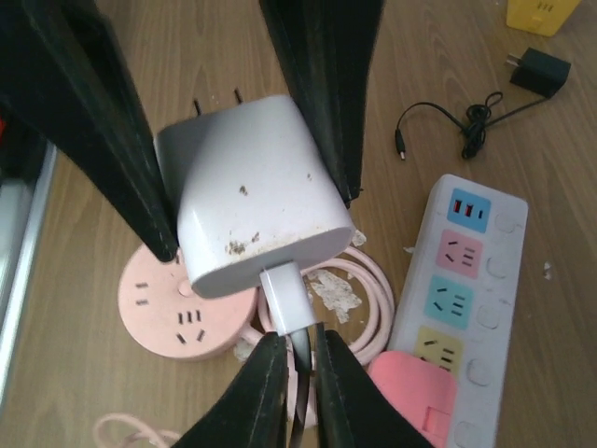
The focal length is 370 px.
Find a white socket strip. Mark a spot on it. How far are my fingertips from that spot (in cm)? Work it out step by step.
Where the fingertips would meet: at (301, 351), depth ≈ 9.6 cm
White socket strip: at (452, 321), depth ≈ 26.9 cm
Forward = object depth − fingertip depth = 26.9 − 9.6 = 17.3 cm
Right of the fingertips ≈ 11.3 cm
Down from the fingertips ≈ 3.8 cm
Straight-line distance = √(forward² + right² + down²) = √(17.3² + 11.3² + 3.8²) = 21.0 cm
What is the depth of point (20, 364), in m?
0.27
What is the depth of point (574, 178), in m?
0.36
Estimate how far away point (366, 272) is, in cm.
29.8
